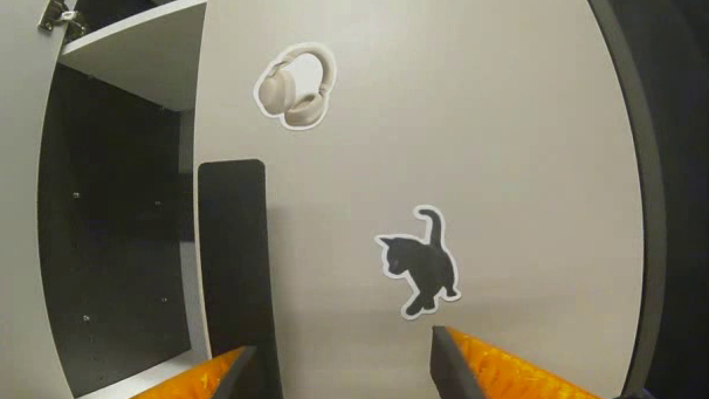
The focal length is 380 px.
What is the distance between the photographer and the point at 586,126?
183mm

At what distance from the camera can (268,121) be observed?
20.3 cm

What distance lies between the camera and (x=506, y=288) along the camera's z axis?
184mm

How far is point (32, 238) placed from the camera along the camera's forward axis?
266 millimetres

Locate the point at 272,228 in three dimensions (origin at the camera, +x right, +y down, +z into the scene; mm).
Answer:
(-45, 18, 199)

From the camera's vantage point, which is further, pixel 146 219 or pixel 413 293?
pixel 146 219

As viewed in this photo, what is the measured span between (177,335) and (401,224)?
0.516 meters

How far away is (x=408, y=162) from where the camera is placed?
194 mm

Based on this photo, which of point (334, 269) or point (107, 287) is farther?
point (107, 287)

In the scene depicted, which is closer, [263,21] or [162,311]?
[263,21]

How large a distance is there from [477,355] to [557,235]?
96mm

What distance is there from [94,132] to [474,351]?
18.43 inches

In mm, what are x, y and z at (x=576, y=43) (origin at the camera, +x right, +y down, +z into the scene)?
(142, -108, 185)

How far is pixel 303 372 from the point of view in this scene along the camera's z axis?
19.2cm

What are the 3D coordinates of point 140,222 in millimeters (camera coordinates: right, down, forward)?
(-304, 41, 470)

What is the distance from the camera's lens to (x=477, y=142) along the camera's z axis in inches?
7.49

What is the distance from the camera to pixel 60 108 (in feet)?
1.014

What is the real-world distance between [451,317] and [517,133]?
0.118 m

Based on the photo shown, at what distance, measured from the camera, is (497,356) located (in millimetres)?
122

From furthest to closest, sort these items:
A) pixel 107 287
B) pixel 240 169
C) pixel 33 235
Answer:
pixel 107 287
pixel 33 235
pixel 240 169

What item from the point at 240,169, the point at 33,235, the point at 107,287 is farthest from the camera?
the point at 107,287

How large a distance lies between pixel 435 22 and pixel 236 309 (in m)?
0.212

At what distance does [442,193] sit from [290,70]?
0.386 feet
